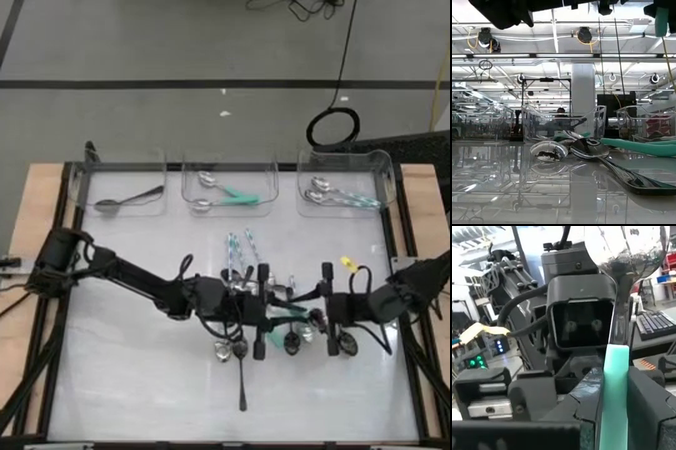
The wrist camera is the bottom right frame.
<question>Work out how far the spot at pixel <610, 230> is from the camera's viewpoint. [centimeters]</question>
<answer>The camera is 9.6cm from the spot at pixel <610, 230>.</answer>
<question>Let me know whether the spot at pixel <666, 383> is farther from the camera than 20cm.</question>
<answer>no</answer>
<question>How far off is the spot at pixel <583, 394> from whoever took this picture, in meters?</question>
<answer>Its depth is about 0.074m.</answer>
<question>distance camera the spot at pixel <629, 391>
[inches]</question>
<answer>That's 3.5in.</answer>
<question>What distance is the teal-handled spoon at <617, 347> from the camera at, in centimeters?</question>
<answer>It's 10.0cm away.</answer>
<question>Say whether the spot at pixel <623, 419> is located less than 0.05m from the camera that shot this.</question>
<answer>no</answer>
